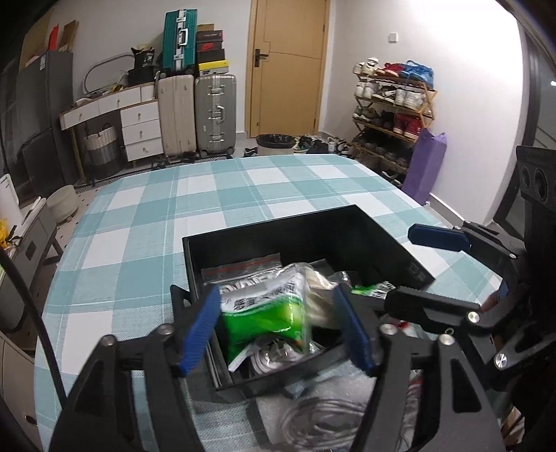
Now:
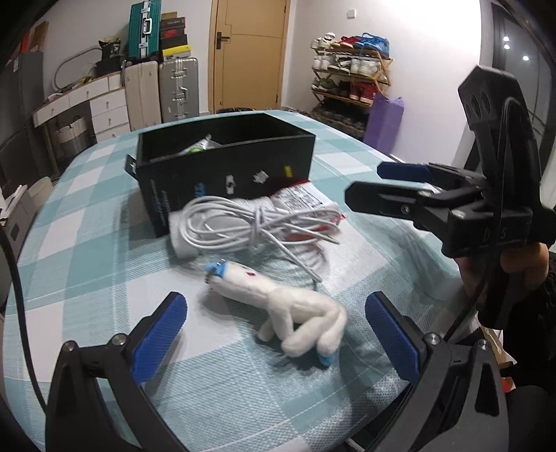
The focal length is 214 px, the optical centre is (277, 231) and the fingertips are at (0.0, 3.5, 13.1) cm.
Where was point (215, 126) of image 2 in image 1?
[284, 230]
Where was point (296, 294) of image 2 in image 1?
out of view
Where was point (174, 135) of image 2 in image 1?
[231, 238]
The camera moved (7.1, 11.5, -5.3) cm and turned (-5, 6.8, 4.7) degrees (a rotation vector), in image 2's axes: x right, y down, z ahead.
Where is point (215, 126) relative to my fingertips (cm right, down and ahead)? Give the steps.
In image 1: (284, 230)
Lens distortion: too large to triangulate
Depth ≈ 25.0 cm
Right of the camera ≈ -8.2 cm
Down from the camera ≈ -13.8 cm
Offset = (right, down, depth) - fingertips = (-8.2, -13.8, 25.0) - (0.0, 3.5, 13.1) = (-8.2, -17.3, 11.9) cm
Would closing now pinch that exact spot? no
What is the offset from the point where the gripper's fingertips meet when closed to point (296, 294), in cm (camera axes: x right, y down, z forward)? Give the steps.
In image 1: out of view, so can't triangulate
Depth ≈ 11.4 cm
Right of the camera ≈ 1.1 cm
Down from the camera ≈ 3.5 cm
Offset = (right, down, depth) - fingertips = (1.1, 3.5, 11.4) - (0.0, 3.5, 13.1) = (1.1, 0.0, -1.7) cm
Would closing now pinch that exact spot? yes
